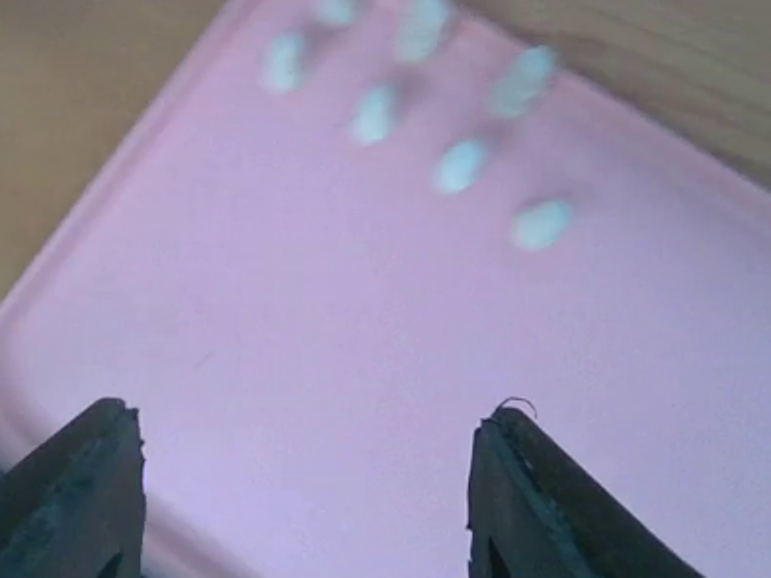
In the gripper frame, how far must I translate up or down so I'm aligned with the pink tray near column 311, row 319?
3.6in down

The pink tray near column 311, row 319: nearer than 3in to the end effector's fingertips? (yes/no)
no

